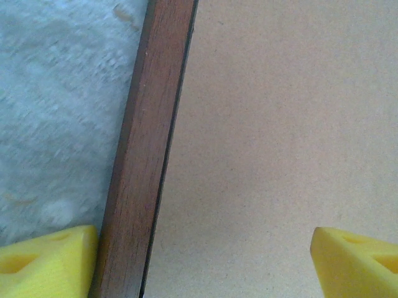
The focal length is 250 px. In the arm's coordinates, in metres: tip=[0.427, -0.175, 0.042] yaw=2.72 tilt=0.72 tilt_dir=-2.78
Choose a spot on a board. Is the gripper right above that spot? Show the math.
Board: at (267, 143)
Spot straight below the gripper: (177, 225)
Error right in the picture ≈ 0.058 m
Error up in the picture ≈ 0.040 m
Picture right, in the arm's axes = (cos(yaw), sin(yaw)) = (cos(2.72), sin(2.72)) = (-0.912, 0.409)
Picture up, in the arm's axes = (-sin(yaw), cos(yaw)) = (-0.409, -0.912)
Move = error right × picture right + error up × picture up = 0.058 × (-0.912, 0.409) + 0.040 × (-0.409, -0.912) = (-0.069, -0.013) m
New position = tip + move = (0.427, -0.175) + (-0.069, -0.013) = (0.358, -0.188) m
Length of the move = √((-0.069)² + (-0.013)²) = 0.070 m
Lined up (within 0.02 m)? 0.070 ≥ 0.02, so no
